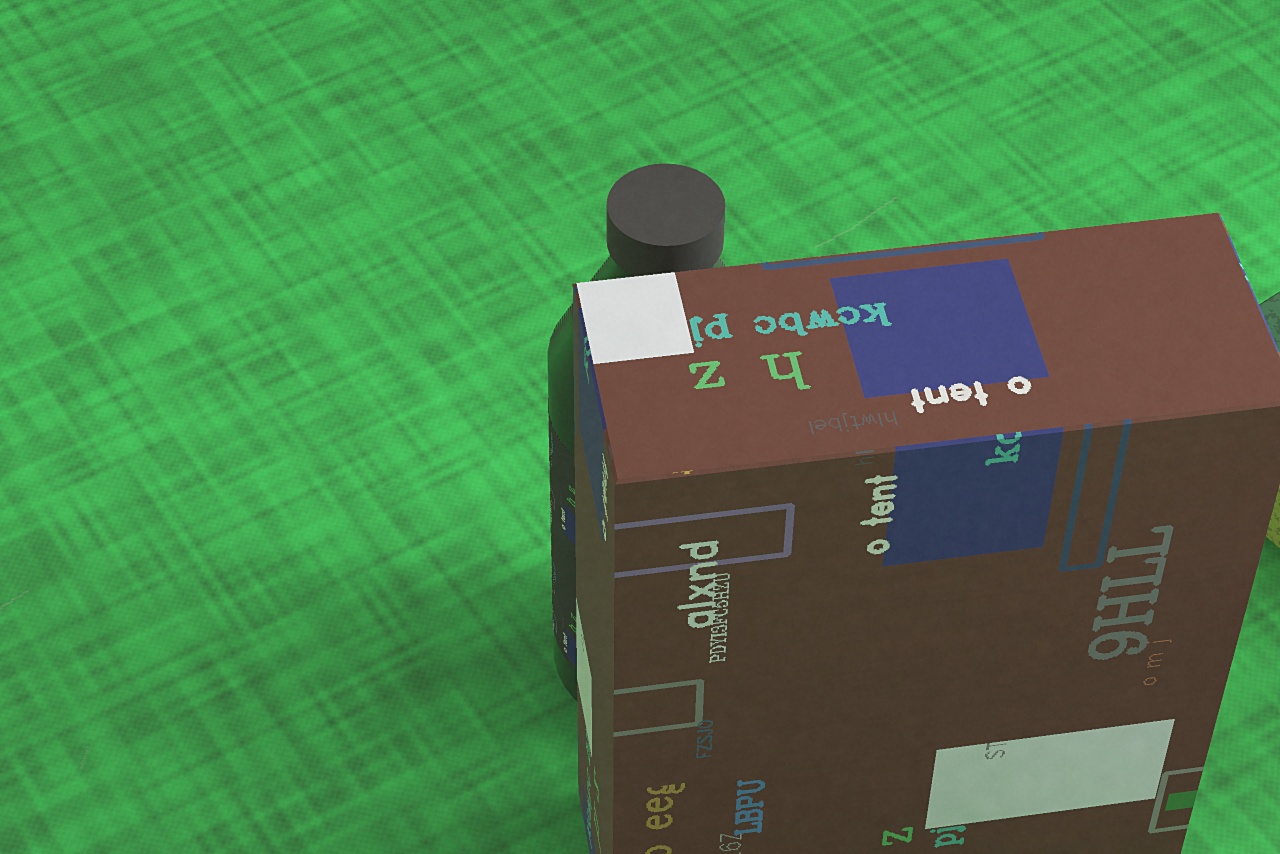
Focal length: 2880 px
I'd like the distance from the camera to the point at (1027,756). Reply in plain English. Maybe 0.739 meters.
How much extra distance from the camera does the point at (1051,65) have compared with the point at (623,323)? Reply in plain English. 0.378 meters farther.
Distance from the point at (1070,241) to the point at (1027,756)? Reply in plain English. 0.140 meters
